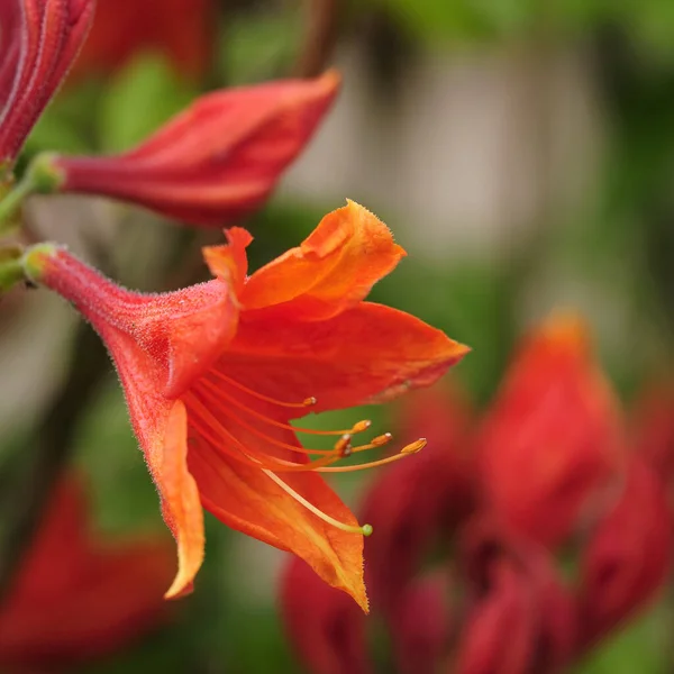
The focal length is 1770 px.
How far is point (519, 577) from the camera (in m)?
0.255
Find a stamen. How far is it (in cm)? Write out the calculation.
Pixel: (281, 425)
Edge pixels: (200, 382), (369, 427)
Size in pixels = sqrt((369 - 200)**2 + (427 - 382)**2) = 175 px
True size ~ 1.9 cm
Distance from the camera = focal length * true size / size in pixels = 1770 * 1.9 / 175 = 19.2 cm
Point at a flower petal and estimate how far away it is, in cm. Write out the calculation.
Pixel: (163, 454)
Edge pixels: (125, 335), (190, 589)
Size in pixels = sqrt((190 - 125)**2 + (589 - 335)**2) = 262 px
True size ~ 2.7 cm
Distance from the camera = focal length * true size / size in pixels = 1770 * 2.7 / 262 = 18.2 cm
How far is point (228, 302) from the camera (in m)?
0.181
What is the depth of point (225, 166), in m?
0.222
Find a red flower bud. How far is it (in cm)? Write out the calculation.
Pixel: (211, 152)
Edge pixels: (63, 190), (335, 93)
Size in pixels = sqrt((335 - 63)**2 + (190 - 93)**2) = 289 px
True size ~ 3.6 cm
Distance from the camera = focal length * true size / size in pixels = 1770 * 3.6 / 289 = 22.0 cm
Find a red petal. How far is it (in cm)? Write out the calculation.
Pixel: (340, 356)
Edge pixels: (219, 361), (466, 352)
Size in pixels = sqrt((466 - 219)**2 + (361 - 352)**2) = 247 px
True size ~ 2.8 cm
Distance from the camera = focal length * true size / size in pixels = 1770 * 2.8 / 247 = 20.1 cm
